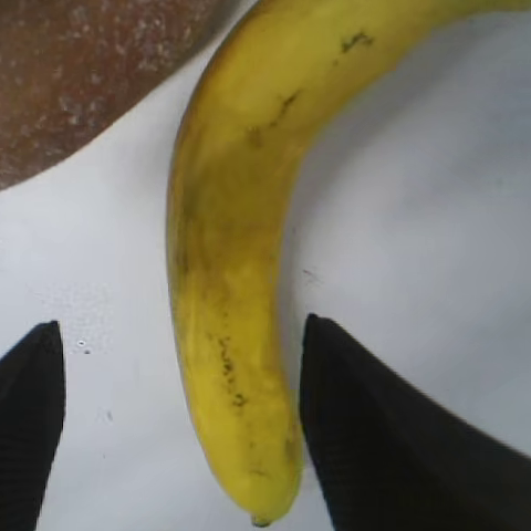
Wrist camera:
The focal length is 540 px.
1. Please check if the fingers are aligned to the bread at (28, 77) within 4 cm. Reply YES or NO.
NO
2. Is the banana at (235, 221) sitting left or right of the fingertips? Reply in plain English.
Right.
3. Teleop check — nudging the hand 3 cm forward, would it still be short of the bread at (28, 77)? Reply YES or NO.
NO
4. I want to point straight at the banana at (235, 221). In my camera view, up or down? Reply in plain English.
Needs to go up.
5. What is the projected distance from the fingertips to the banana at (235, 221) along the approach direction? No need to be exact. Reply in plain English.
4 cm forward.
